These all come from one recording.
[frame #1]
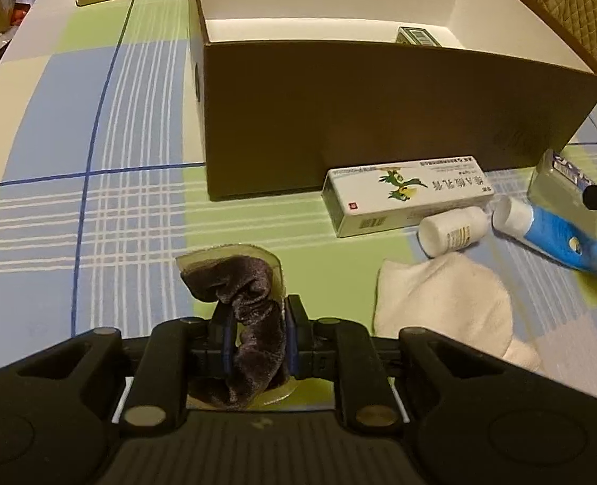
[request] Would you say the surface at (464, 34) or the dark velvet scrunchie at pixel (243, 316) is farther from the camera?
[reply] the surface at (464, 34)
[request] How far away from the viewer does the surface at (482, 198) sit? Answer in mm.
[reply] 272 mm
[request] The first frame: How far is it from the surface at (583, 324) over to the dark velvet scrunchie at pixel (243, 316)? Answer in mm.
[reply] 277 mm
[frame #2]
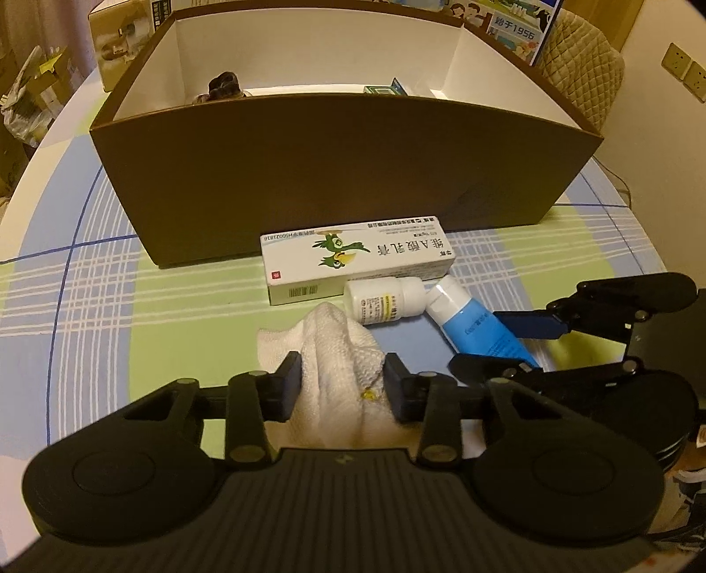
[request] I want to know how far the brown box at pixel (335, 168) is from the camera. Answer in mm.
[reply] 172 mm
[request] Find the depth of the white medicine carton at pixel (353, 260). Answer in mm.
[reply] 203 mm
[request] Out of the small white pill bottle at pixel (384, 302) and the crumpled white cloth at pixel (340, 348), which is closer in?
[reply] the crumpled white cloth
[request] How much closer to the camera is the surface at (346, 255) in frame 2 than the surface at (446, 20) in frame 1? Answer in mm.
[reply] 238 mm
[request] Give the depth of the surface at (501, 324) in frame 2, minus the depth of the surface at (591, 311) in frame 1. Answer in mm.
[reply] -63 mm
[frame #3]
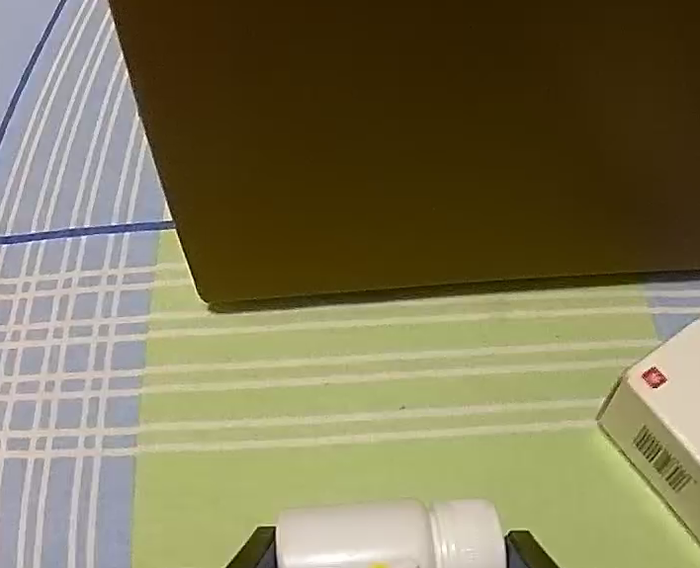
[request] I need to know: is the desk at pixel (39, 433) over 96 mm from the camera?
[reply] yes
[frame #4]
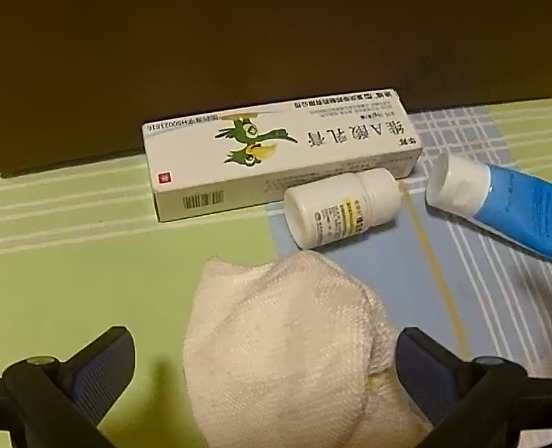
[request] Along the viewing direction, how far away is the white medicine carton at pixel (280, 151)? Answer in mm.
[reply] 222 mm
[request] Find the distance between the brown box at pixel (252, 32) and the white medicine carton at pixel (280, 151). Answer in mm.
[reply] 54 mm
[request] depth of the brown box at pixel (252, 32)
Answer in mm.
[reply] 192 mm
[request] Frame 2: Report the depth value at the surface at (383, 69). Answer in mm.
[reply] 350 mm
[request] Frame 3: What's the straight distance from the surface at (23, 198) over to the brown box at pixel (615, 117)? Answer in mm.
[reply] 191 mm
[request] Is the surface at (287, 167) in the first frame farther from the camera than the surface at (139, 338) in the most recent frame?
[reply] yes
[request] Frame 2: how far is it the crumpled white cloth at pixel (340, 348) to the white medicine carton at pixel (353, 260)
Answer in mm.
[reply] 77 mm
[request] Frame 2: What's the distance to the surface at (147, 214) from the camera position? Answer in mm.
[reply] 162 mm
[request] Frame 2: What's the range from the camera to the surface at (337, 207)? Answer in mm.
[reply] 202 mm
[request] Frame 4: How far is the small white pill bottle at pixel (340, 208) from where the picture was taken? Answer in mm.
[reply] 211 mm
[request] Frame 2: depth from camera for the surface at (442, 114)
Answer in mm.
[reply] 152 mm
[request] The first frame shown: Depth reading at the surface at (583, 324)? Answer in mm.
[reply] 251 mm
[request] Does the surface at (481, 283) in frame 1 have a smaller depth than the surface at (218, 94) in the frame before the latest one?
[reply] no
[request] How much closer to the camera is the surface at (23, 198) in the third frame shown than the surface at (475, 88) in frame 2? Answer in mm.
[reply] 87 mm
